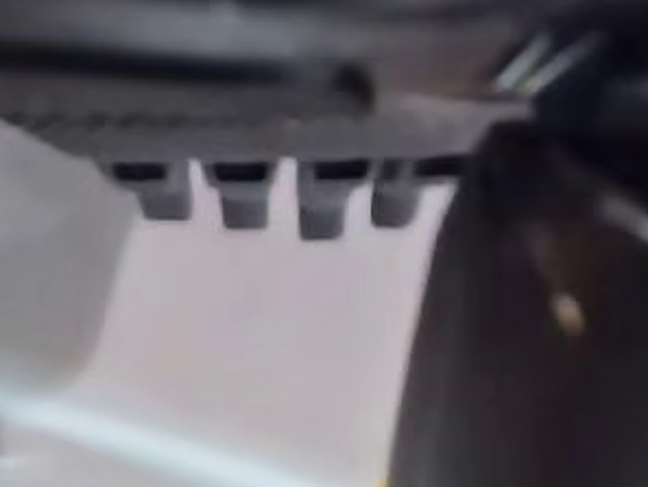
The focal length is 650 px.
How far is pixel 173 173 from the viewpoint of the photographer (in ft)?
0.341

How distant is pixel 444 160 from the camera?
0.296ft

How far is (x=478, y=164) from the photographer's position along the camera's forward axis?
0.063m

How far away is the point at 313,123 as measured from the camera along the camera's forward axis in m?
0.072

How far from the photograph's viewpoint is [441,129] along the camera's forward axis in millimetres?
72

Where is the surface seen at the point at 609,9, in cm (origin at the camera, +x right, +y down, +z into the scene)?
(2.3, -1.8, 5.6)

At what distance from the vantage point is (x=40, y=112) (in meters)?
0.071

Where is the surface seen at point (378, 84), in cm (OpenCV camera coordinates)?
(0.5, -1.4, 6.2)

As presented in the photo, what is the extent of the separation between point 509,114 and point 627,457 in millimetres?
33

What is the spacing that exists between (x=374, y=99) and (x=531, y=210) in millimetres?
19

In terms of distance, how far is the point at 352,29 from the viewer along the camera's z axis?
0.184ft

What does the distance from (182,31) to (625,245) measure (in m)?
0.039

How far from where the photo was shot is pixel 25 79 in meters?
0.064

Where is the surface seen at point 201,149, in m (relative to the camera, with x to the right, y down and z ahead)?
(-0.016, -0.012, 0.084)

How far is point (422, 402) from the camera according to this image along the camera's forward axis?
66 mm

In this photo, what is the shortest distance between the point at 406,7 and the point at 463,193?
18mm

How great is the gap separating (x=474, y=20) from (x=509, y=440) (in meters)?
0.034
